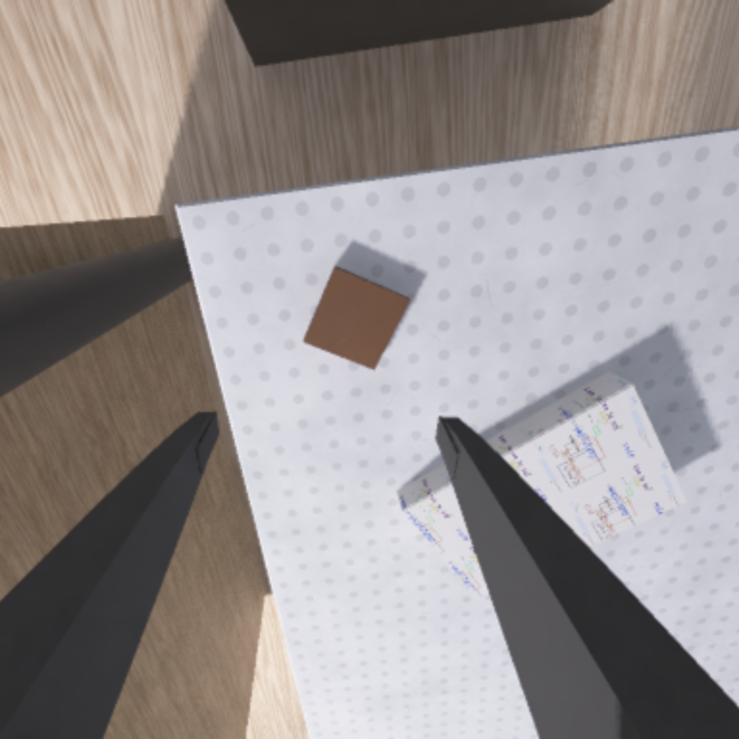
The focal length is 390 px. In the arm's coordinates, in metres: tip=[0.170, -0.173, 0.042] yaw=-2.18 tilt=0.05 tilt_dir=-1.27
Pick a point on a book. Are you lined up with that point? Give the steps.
Book: pixel (570, 466)
Spot straight below the gripper: (323, 341)
Gap right in the image ≈ 0.183 m
Gap up in the image ≈ -0.092 m
Image right, in the arm's axes = (cos(yaw), sin(yaw)) = (cos(-2.18), sin(-2.18)) = (-0.572, -0.820)
Image up, in the arm's axes = (-sin(yaw), cos(yaw)) = (0.820, -0.572)
Move = gap right × image right + gap up × image up = 0.183 × (-0.572, -0.820) + (-0.092) × (0.820, -0.572) = (-0.180, -0.097) m
New position = tip + move = (0.170, -0.173) + (-0.180, -0.097) = (-0.010, -0.270) m
Length of the move = √((-0.180)² + (-0.097)²) = 0.204 m
Lined up (within 0.02 m)? 0.204 ≥ 0.02, so no
